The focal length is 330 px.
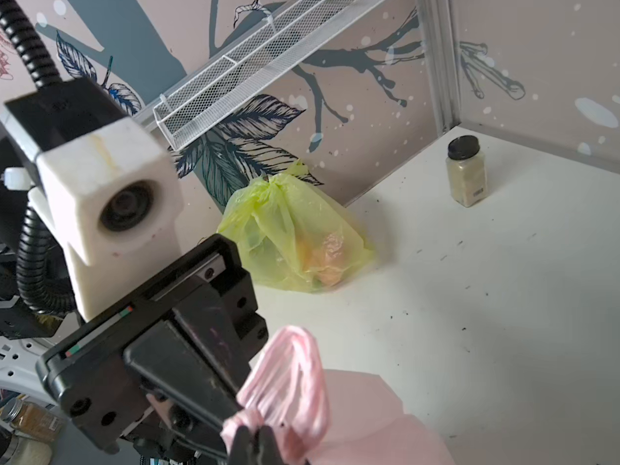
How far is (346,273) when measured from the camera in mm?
611

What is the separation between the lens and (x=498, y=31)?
26.32 inches

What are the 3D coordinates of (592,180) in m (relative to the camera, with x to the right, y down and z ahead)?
(0.411, -0.069, 0.587)

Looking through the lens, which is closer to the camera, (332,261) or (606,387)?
(606,387)

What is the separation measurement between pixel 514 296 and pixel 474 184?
186 millimetres

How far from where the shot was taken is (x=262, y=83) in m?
0.526

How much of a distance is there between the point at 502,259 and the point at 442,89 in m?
0.403

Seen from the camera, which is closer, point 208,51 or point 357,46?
point 208,51

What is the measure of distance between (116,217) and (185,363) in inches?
2.36

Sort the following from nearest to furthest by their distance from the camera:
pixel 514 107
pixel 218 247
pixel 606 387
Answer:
pixel 218 247, pixel 606 387, pixel 514 107

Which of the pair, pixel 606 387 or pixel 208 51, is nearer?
pixel 606 387

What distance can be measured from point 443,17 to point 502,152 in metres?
0.265

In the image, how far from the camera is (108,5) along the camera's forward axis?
1.544ft

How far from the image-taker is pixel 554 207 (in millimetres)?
577

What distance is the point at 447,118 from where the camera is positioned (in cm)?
83.1

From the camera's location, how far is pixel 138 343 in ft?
0.393

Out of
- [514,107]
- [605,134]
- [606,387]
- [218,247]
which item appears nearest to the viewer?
[218,247]

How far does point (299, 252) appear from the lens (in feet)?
1.889

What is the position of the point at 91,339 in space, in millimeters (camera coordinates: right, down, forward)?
(-90, 41, 121)

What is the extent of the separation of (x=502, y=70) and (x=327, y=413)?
76.4cm

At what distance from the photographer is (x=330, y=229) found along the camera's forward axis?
56.7 cm

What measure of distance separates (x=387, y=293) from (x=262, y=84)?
371 mm

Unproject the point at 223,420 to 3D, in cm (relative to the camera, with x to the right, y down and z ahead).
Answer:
(-3.1, 6.1, 10.9)
